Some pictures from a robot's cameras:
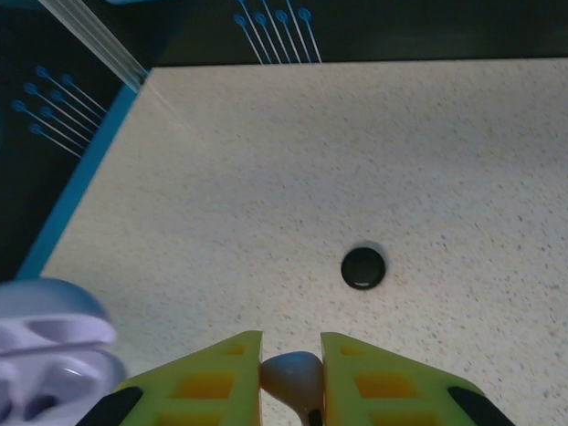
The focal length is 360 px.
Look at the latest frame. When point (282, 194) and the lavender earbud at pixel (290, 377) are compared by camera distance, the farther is point (282, 194).
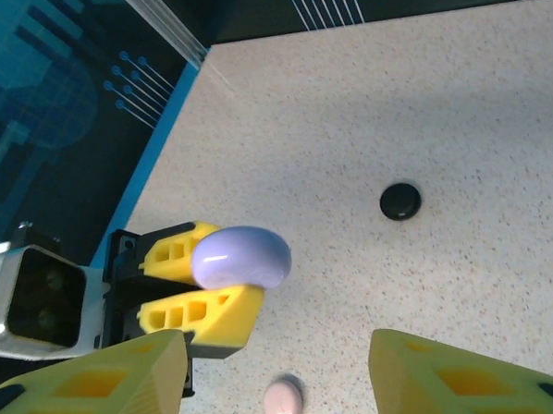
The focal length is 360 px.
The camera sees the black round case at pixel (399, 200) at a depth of 0.441 m.
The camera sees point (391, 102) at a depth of 0.526 m.
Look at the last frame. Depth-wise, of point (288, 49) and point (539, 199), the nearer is point (539, 199).
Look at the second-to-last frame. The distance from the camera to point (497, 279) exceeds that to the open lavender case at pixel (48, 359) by 0.257 m.
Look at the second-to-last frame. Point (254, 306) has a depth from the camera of 0.438 m.
